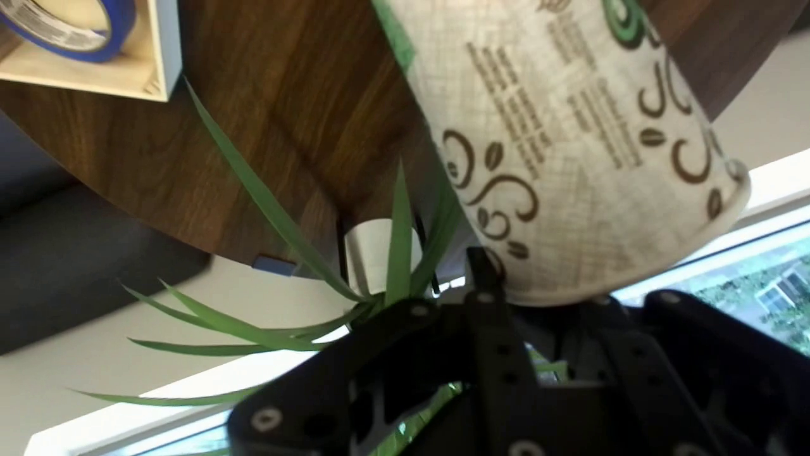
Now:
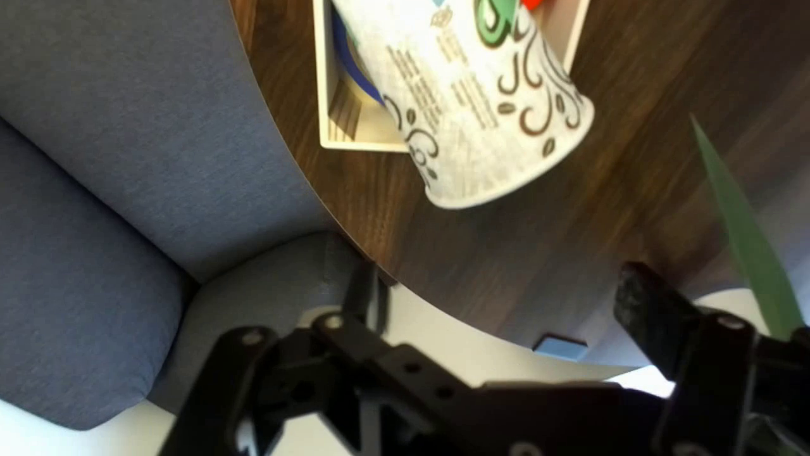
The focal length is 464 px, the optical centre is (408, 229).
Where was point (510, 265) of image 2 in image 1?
[209, 192]
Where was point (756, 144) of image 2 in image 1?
[374, 110]
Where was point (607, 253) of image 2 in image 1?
[288, 187]
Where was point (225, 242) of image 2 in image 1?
[24, 170]
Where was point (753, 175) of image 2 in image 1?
[380, 133]
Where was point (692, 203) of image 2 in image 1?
[342, 151]
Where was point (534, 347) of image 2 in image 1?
[252, 264]
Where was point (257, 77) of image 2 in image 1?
out of view
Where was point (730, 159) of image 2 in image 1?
[359, 120]
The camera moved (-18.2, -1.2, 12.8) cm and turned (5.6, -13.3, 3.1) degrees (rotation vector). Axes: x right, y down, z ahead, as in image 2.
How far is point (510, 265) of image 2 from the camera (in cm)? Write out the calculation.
Same point in image 1: (209, 192)
Lens distortion: small
Corrected for the turn = (209, 192) rotated by (-5.6, 13.3, -3.1) degrees = (327, 246)
Parallax in x = 327 - 510 = -183 px
Pixels from centre = 327 - 408 = -81 px
Depth = (focal length * move right - pixels from centre * move ahead) / parallax = (464 * (-18.2) - (-81) * 12.8) / (-183) = (-8444.8 - (-1036.8)) / (-183) = -7408 / (-183) = 40.5 cm
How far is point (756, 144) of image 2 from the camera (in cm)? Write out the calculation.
Same point in image 1: (374, 110)
Lens distortion: small
Corrected for the turn = (374, 110) rotated by (-5.6, 13.3, -3.1) degrees = (477, 156)
Parallax in x = 477 - 756 = -279 px
Pixels from centre = 477 - 408 = 69 px
Depth = (focal length * move right - pixels from centre * move ahead) / parallax = (464 * (-18.2) - 69 * 12.8) / (-279) = (-8444.8 - 883.2) / (-279) = -9328 / (-279) = 33.4 cm
